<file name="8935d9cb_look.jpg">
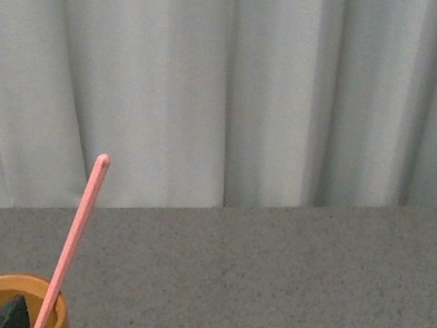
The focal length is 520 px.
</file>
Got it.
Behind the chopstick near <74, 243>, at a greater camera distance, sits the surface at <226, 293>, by 20.6 centimetres.
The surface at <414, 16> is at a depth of 57.7 centimetres.
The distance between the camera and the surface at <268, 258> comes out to 56.5 centimetres.
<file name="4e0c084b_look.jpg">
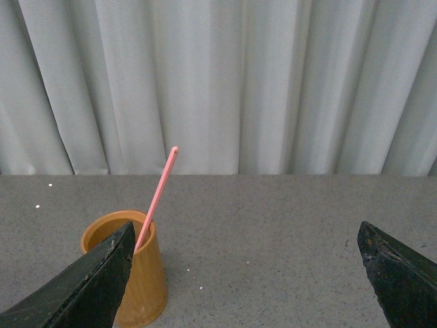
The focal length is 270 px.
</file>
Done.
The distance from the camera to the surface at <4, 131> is 60.4 centimetres.
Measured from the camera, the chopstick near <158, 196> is 31.0 centimetres away.
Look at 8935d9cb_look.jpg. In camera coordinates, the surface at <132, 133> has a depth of 61.4 centimetres.
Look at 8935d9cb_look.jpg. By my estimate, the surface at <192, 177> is 63.7 centimetres from the camera.
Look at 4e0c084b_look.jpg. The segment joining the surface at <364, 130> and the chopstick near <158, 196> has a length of 54.0 centimetres.
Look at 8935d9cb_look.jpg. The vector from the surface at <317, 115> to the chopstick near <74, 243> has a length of 39.2 centimetres.
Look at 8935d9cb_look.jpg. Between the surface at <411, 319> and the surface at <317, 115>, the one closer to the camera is the surface at <411, 319>.
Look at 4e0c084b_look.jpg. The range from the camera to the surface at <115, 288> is 8.4 centimetres.
